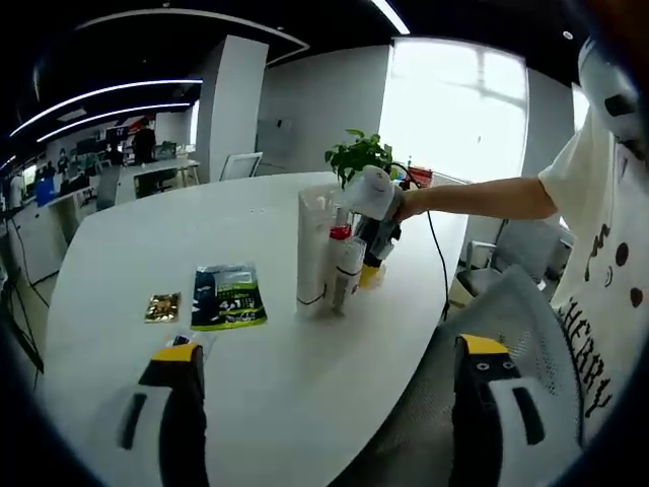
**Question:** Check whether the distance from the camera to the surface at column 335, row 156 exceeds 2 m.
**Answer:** No.

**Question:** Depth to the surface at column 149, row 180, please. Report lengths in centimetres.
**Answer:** About 231.5 cm.

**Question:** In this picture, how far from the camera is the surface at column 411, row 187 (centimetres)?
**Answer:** About 134.5 cm.

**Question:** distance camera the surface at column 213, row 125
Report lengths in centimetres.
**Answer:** About 215.8 cm.

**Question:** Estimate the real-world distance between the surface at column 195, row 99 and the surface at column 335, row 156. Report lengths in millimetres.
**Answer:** About 5803 mm.

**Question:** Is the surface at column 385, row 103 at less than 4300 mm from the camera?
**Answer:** Yes.

